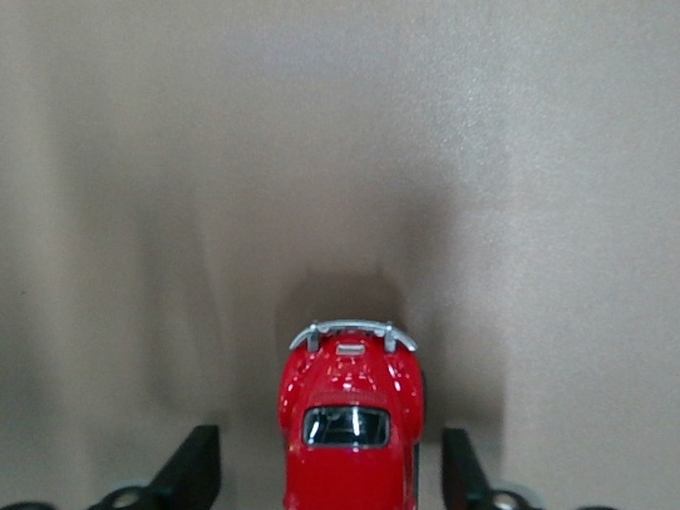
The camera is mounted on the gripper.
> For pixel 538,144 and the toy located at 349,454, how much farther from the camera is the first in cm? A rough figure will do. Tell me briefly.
Looks like 2 centimeters.
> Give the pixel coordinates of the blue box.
I'd need a view that shows the blue box, and this one doesn't.
